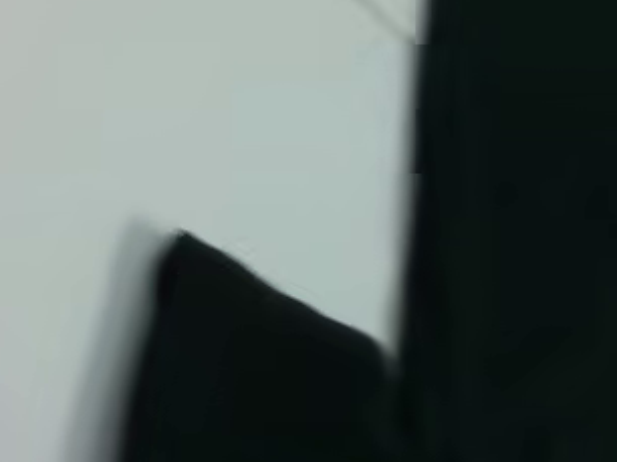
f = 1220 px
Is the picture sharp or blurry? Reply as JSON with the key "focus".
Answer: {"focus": "blurry"}
Which is further off, the spot at (283, 384) or the point at (585, 394)? Answer in a sentence.
Answer: Comparing how far the spot at (283, 384) and the point at (585, 394) are from the camera, the farther is the point at (585, 394).
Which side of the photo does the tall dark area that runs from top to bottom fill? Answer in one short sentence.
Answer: It fills the right side of the photo.
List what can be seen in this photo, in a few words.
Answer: dark shapes, pale plain surface
